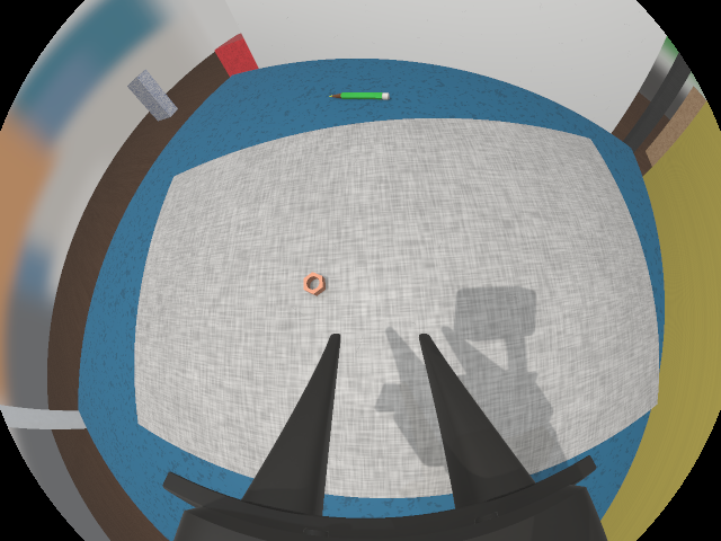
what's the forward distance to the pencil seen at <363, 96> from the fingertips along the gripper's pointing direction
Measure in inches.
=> Approximately 9.4 inches.
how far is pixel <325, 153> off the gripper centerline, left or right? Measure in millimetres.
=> 51 millimetres left.
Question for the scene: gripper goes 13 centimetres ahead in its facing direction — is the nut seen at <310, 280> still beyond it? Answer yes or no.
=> No.
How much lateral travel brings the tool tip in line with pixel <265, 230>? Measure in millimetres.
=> 105 millimetres left.
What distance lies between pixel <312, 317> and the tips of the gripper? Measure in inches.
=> Approximately 3.6 inches.
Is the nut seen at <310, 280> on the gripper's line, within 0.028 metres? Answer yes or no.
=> No.
